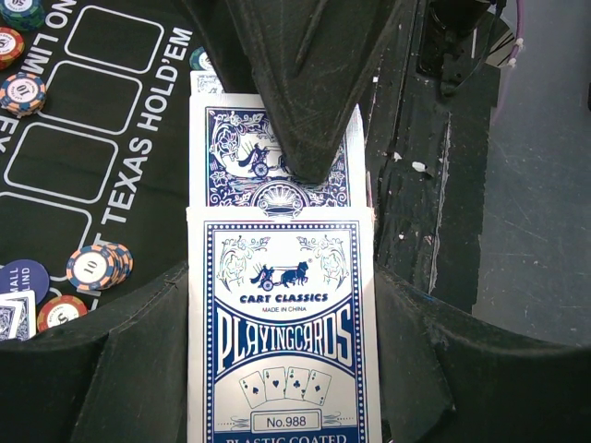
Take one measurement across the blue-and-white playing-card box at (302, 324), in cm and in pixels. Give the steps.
Actual span ≈ 6.2 cm
Opposite edges: (190, 325), (375, 324)
Span in pixels = √((375 - 190)² + (325 - 324)²) = 185 px
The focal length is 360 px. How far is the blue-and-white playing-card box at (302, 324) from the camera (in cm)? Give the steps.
Distance = focal length · actual span / span in pixels = 360 · 6.2 / 185 = 12.1 cm
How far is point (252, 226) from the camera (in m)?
0.126
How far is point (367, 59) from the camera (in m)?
0.118
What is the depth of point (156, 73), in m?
0.405
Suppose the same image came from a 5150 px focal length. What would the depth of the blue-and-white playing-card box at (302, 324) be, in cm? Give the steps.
Distance = focal length · actual span / span in pixels = 5150 · 6.2 / 185 = 172.6 cm
